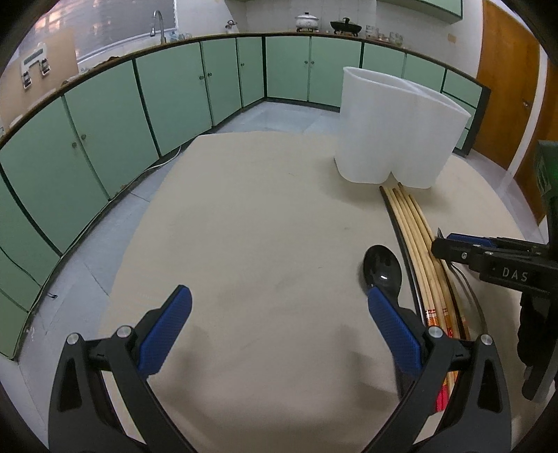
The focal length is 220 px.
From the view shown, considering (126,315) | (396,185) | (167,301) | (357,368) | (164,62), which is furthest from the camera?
(164,62)

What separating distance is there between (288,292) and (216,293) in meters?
0.055

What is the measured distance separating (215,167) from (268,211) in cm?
11.1

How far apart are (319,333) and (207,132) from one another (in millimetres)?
1680

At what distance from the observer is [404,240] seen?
184 millimetres

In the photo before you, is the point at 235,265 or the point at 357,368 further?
the point at 235,265

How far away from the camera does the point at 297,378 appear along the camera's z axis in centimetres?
11.4

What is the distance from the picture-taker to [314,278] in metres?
0.163

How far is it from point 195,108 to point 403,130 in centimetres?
145.4

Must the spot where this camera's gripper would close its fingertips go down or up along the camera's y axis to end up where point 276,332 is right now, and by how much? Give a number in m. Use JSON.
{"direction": "down", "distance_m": 0.037}

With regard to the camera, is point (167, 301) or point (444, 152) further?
point (444, 152)

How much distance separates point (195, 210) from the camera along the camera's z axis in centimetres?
21.2

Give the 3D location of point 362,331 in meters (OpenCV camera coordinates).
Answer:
(0.059, 0.074, 0.133)

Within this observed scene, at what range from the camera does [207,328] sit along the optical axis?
136 mm

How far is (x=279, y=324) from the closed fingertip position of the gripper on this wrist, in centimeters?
3.4

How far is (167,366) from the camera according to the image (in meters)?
0.115

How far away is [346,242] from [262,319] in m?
0.098

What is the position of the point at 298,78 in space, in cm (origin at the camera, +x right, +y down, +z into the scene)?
(17.4, -143.6, 168.1)

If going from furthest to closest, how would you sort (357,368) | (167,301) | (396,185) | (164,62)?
(164,62), (396,185), (357,368), (167,301)

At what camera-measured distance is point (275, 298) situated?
0.153 m

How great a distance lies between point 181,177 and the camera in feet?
0.833

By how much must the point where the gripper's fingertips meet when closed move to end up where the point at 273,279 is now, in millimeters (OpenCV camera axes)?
(-5, 5, 32)

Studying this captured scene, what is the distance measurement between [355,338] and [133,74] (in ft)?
4.427

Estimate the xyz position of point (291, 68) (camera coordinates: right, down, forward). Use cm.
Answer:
(10.1, -152.9, 162.6)

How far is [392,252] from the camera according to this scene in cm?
17.6

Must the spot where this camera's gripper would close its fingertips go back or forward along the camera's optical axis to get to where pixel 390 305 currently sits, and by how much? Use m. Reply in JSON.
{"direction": "back", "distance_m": 0.043}

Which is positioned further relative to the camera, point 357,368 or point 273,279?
point 273,279
